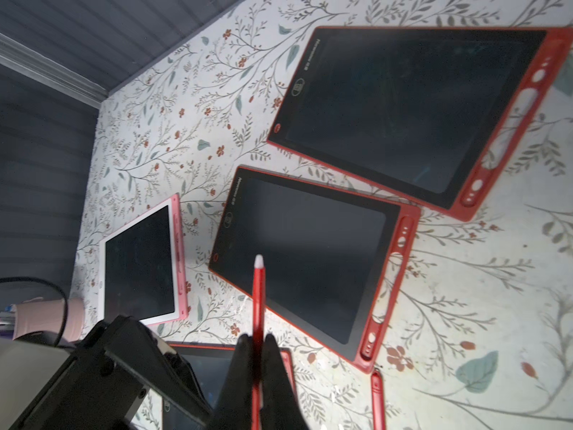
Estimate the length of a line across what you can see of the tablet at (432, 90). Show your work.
Physical size ~ 22.6 cm
Opposite edges: (309, 40), (526, 128)
Size in the image = sqrt((526 - 309)**2 + (128 - 40)**2) = 234 px
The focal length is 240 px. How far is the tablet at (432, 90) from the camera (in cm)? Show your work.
Depth = focal length * physical size / size in the image = 240 * 22.6 / 234 = 23.2 cm
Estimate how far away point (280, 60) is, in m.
0.326
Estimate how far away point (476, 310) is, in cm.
17.8
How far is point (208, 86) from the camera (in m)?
0.408
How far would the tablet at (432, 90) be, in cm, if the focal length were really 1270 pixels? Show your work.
Depth = focal length * physical size / size in the image = 1270 * 22.6 / 234 = 122.7 cm
